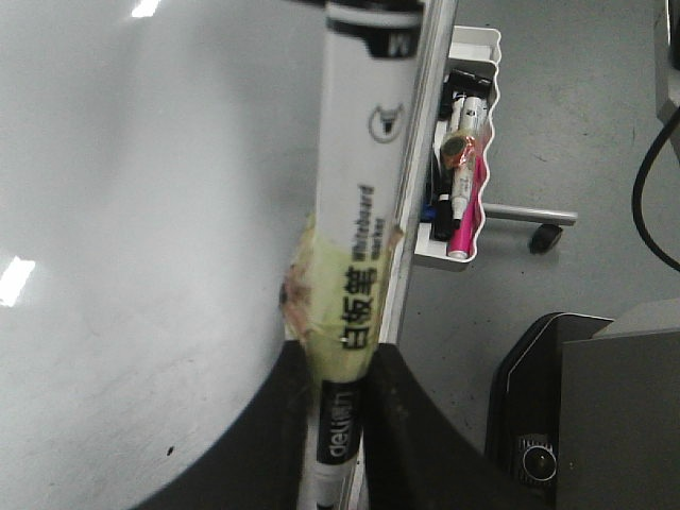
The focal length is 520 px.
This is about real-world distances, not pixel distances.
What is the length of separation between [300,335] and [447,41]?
25.0cm

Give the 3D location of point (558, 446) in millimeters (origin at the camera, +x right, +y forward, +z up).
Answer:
(335, 815, -328)

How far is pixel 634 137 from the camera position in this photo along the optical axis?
4.067ft

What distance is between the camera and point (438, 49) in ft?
1.00

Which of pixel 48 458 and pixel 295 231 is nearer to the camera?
pixel 48 458

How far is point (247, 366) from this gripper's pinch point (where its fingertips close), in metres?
0.10

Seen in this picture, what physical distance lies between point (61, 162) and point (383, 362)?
0.422 ft

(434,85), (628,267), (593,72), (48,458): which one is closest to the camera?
(48,458)

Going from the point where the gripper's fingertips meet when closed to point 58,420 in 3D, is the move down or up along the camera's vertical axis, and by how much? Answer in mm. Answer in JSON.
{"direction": "down", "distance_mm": 23}

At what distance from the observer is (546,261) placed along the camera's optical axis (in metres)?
1.15

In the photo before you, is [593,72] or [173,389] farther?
[593,72]

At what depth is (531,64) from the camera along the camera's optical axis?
4.456 feet

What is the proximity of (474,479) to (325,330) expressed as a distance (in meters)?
0.05

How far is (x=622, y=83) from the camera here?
130.1 cm

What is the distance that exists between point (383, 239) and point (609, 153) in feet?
4.28

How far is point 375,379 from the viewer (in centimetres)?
9.9

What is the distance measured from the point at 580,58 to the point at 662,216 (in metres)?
0.45

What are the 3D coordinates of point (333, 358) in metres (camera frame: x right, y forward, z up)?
(-0.002, 0.111, -0.026)

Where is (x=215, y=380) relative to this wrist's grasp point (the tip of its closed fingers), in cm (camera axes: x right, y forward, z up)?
(-4.6, 7.6, -2.1)

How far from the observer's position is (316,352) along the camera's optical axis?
0.11 m

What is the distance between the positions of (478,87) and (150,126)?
35.4 cm

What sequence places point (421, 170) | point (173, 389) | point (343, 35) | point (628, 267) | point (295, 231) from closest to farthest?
point (343, 35) → point (173, 389) → point (295, 231) → point (421, 170) → point (628, 267)

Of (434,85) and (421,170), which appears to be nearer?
(421,170)

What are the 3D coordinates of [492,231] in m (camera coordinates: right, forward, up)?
(0.344, 1.191, 0.006)

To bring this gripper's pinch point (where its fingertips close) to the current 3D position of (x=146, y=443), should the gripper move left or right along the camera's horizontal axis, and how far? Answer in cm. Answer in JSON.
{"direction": "left", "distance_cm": 6.4}

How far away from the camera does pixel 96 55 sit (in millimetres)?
183

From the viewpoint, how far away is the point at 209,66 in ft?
0.69
